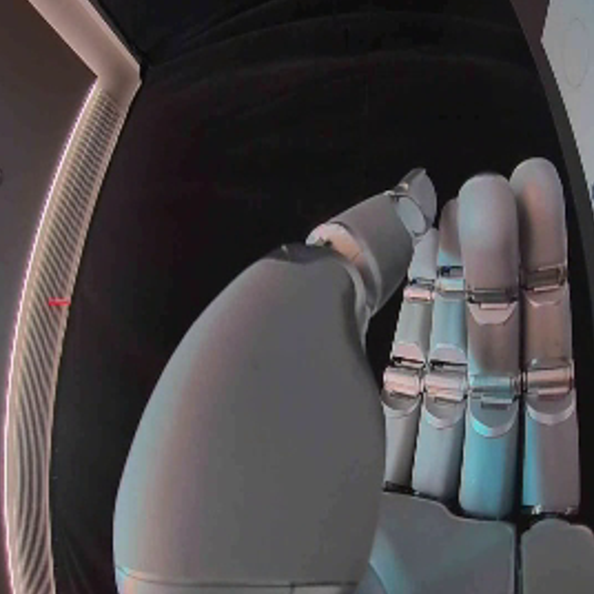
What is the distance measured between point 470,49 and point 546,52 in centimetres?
50.5

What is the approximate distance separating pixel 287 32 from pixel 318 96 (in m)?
0.39

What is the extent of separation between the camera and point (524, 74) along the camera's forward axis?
55.0 cm

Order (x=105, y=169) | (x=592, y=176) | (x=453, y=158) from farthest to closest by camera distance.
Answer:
(x=105, y=169)
(x=453, y=158)
(x=592, y=176)

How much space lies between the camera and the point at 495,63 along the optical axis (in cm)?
59.0

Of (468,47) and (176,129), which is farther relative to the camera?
(176,129)

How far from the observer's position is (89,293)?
110.4cm

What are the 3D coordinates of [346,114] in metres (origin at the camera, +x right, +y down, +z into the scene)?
(0.118, -0.385, 0.727)

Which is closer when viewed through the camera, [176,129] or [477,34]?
[477,34]

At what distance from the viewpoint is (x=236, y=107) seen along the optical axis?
945 mm

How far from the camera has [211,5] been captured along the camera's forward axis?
1.23 m

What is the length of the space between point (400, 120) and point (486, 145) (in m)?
0.21

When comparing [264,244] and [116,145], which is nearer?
[264,244]

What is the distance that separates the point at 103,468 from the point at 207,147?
3.012 feet

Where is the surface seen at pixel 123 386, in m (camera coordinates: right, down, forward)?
(-0.564, 0.218, 0.875)

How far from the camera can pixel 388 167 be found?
2.063ft

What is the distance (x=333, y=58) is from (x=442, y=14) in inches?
14.26

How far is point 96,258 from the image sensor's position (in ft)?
3.74

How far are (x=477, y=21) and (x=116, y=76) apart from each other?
179.9 cm

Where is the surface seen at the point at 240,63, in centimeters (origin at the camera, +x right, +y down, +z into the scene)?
(-24.0, -71.1, 103.0)

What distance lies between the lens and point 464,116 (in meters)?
0.59

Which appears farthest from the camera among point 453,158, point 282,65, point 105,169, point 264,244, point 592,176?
point 105,169

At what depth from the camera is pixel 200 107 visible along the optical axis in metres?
1.05
